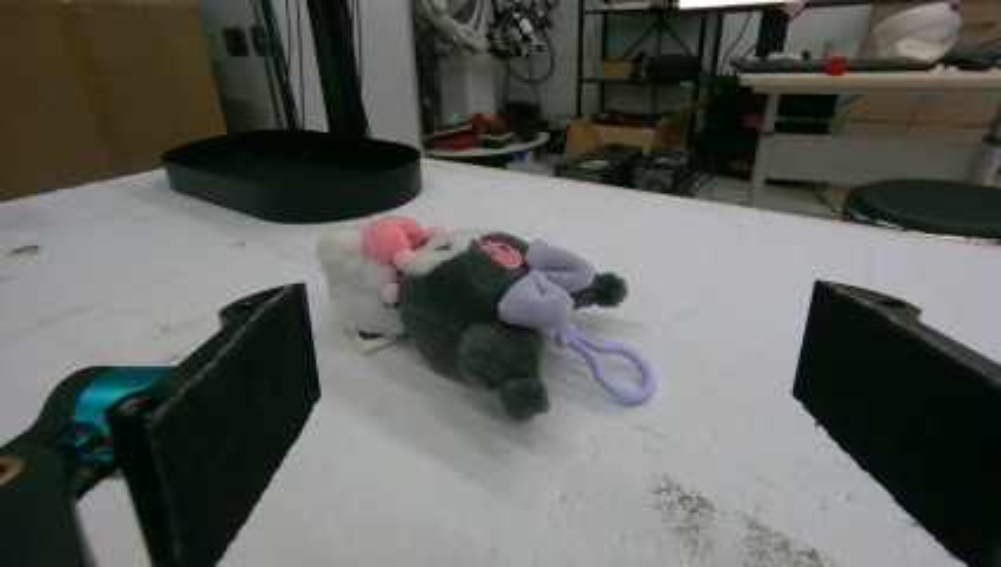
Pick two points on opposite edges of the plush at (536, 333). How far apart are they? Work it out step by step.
Actual size ≈ 15.0 cm
Opposite edges: (329, 234), (652, 389)
Apparent size = sqrt((652 - 329)^2 + (389 - 234)^2) = 358 px
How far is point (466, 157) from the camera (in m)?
2.902
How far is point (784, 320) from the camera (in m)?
0.247
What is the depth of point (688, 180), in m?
1.855
